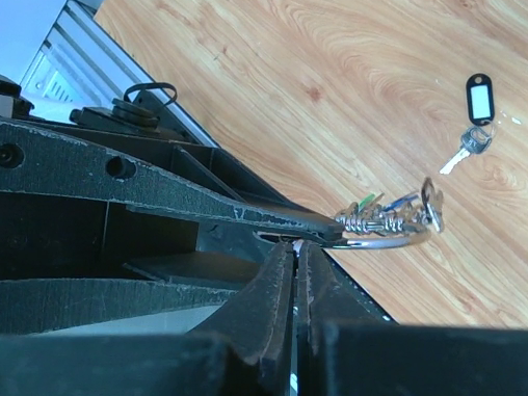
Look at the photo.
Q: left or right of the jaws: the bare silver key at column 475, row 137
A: Right!
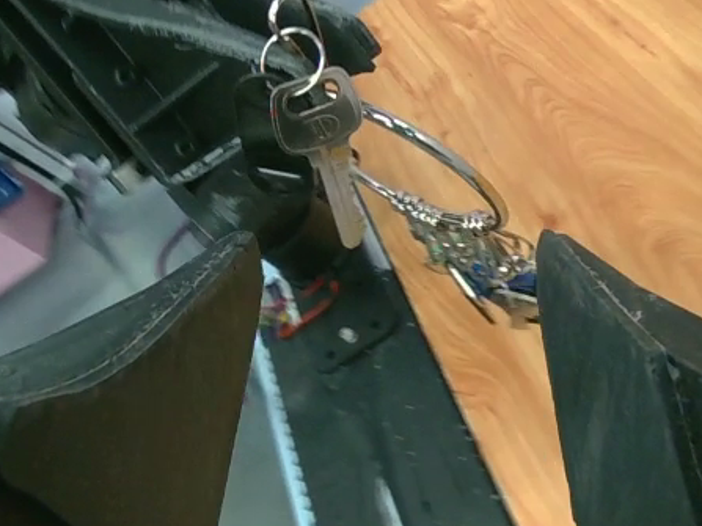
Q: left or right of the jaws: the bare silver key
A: Left!
